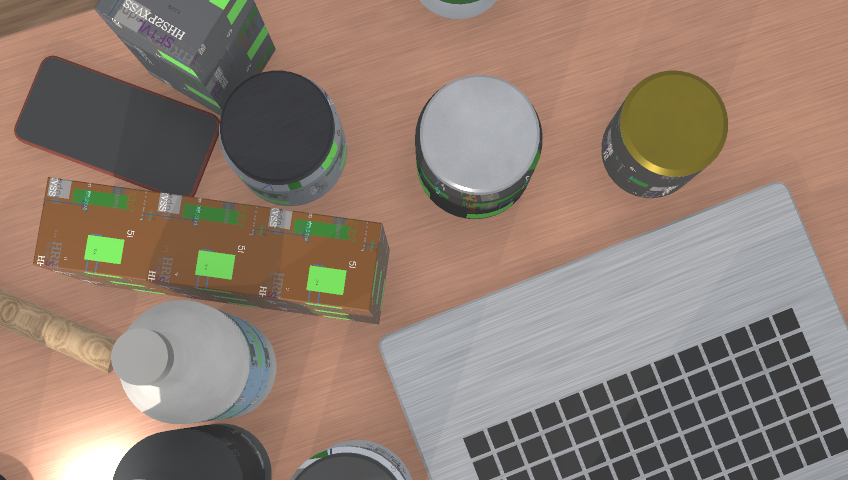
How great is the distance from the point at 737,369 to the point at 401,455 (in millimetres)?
257

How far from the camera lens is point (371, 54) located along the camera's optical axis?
1031 mm

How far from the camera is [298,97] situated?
3.032ft

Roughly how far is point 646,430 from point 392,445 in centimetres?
18.8

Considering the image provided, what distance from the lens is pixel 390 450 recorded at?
3.250ft

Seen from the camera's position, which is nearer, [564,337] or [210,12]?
[210,12]

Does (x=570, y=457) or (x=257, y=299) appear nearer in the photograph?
(x=257, y=299)

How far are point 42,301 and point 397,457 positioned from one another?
293 millimetres

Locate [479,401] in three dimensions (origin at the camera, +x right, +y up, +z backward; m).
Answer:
(0.041, -0.119, -0.989)

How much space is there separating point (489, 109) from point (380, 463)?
247 mm

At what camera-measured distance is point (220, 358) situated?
797mm

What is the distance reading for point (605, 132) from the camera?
1.004 meters

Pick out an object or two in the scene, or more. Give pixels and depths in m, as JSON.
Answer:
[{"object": "can", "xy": [664, 134], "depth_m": 0.911}, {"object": "box", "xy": [213, 250], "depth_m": 0.850}]

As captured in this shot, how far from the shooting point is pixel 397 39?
3.387ft

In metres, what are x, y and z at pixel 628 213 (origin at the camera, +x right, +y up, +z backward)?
(0.155, 0.020, -1.016)

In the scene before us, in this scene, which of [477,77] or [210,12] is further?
[477,77]

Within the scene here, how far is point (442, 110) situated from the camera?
904 mm

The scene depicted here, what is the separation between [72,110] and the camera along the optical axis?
1019mm
